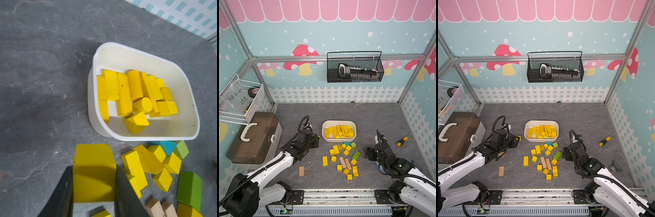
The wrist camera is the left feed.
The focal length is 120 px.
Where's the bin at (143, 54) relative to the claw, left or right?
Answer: right
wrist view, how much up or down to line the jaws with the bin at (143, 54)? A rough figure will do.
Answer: up: 6 cm
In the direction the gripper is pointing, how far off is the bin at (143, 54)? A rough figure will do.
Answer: 20 cm
